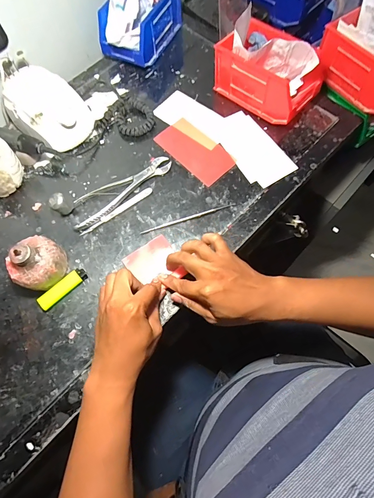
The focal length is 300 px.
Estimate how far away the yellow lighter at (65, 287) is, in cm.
45.0
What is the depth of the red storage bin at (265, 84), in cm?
53.9
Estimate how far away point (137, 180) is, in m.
0.505
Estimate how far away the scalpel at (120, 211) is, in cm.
50.0
